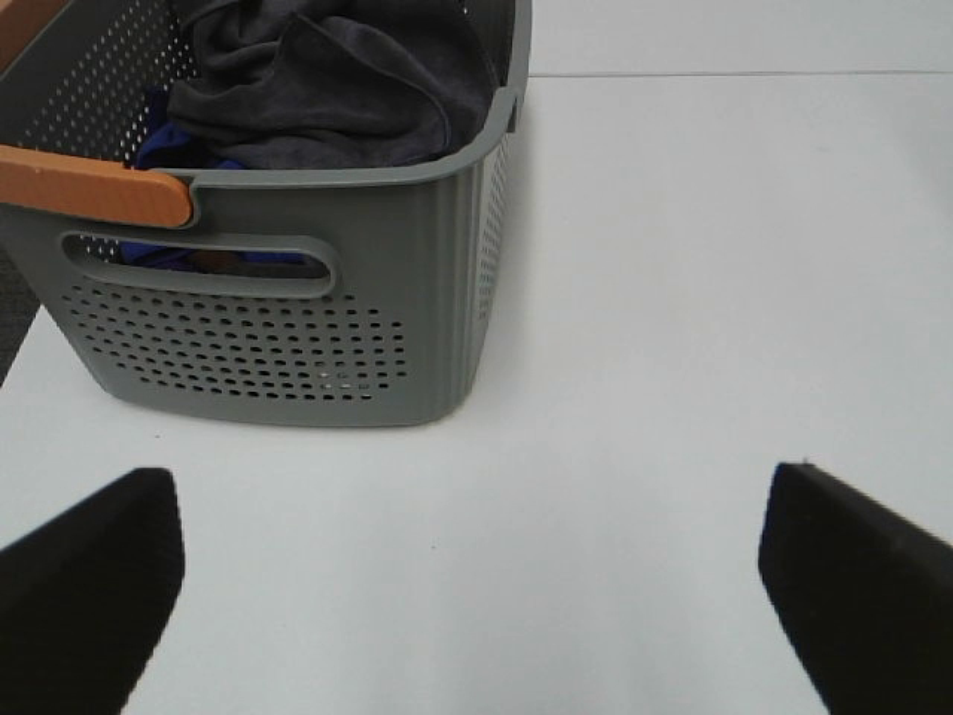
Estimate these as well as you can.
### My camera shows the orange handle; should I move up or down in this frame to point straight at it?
up

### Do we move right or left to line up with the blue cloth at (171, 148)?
left

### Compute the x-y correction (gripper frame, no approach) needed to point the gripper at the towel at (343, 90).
left by 7.9cm, up by 4.5cm

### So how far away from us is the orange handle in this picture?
28.4cm

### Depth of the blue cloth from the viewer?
48.9cm

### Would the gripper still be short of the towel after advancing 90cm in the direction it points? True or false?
false

